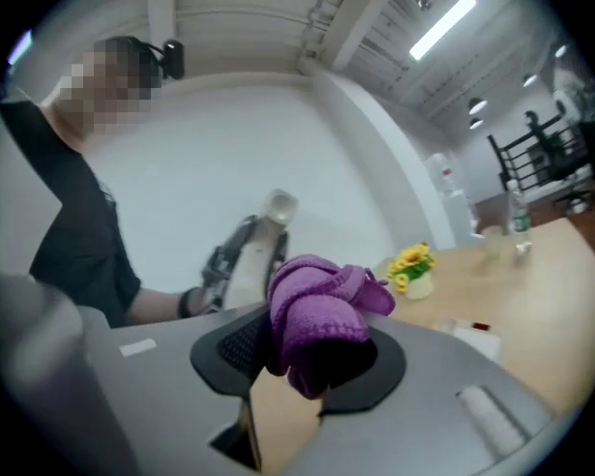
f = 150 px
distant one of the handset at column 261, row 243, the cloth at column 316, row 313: The handset.
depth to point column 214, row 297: 203 mm.
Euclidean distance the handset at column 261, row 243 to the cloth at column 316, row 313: 170 mm.
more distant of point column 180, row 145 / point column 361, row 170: Point column 361, row 170.
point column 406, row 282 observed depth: 404 mm.
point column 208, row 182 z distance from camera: 666 mm.
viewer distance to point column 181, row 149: 645 mm.
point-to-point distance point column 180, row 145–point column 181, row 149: 37 mm.
